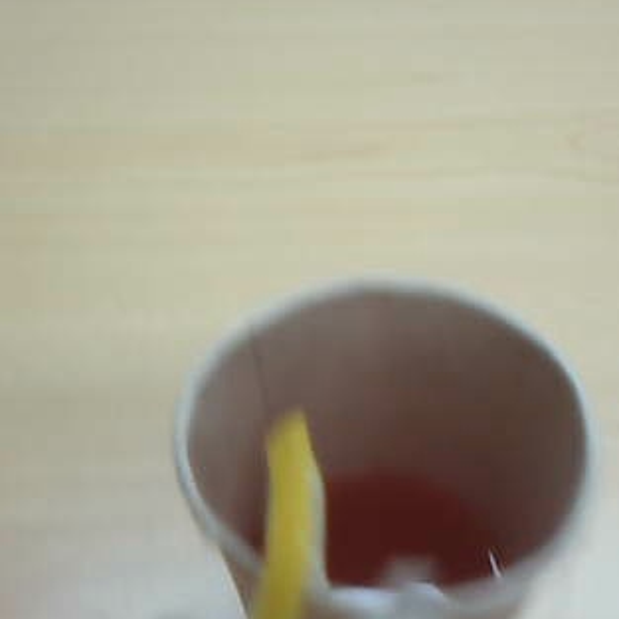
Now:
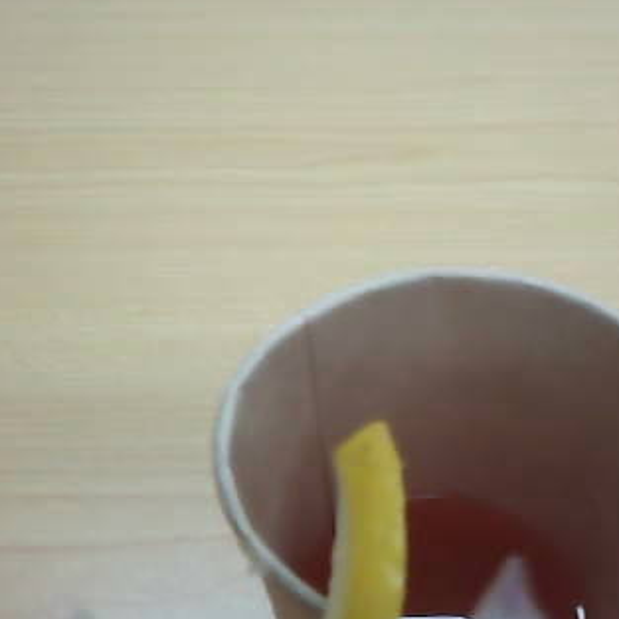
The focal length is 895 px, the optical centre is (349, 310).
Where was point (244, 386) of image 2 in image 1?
[198, 386]
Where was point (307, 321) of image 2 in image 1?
[252, 330]
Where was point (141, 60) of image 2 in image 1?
[112, 66]
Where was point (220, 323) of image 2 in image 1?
[189, 319]
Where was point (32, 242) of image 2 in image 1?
[14, 246]
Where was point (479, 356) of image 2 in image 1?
[401, 355]
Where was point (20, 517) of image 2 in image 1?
[12, 499]
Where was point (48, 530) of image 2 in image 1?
[37, 511]
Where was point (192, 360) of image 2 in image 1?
[164, 354]
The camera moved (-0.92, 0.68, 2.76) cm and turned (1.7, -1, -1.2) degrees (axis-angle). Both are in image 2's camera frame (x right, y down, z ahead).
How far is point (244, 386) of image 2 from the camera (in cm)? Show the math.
In image 1: (198, 386)
Lens distortion: small
Corrected for the turn = (198, 386) rotated by (-1.7, 1, 1.2) degrees = (212, 410)
Shift in x = 212 - 244 = -32 px
Pixels from centre = 212 - 349 = -137 px
Depth = (focal length * move right - pixels from centre * move ahead) / shift = (895 * (-0.92) - (-137) * 2.76) / (-32) = (-823.4 - (-378.12)) / (-32) = -445.28 / (-32) = 13.9 cm
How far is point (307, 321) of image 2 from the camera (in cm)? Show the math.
In image 1: (252, 330)
Lens distortion: small
Corrected for the turn = (252, 330) rotated by (-1.7, 1, 1.2) degrees = (267, 355)
Shift in x = 267 - 307 = -40 px
Pixels from centre = 267 - 349 = -82 px
Depth = (focal length * move right - pixels from centre * move ahead) / shift = (895 * (-0.92) - (-82) * 2.76) / (-40) = (-823.4 - (-226.32)) / (-40) = -597.08 / (-40) = 14.9 cm
